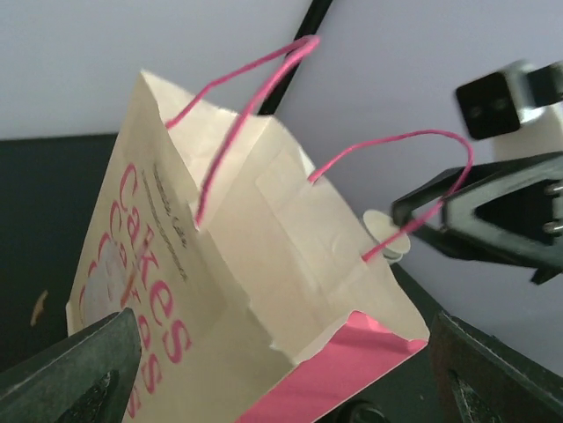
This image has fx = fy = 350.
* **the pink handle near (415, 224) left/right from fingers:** 8.2 cm to the right
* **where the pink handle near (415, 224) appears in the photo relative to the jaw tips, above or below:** above
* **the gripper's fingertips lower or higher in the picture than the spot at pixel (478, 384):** higher
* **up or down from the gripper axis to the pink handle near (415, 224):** down
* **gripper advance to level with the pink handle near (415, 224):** 12.3 cm
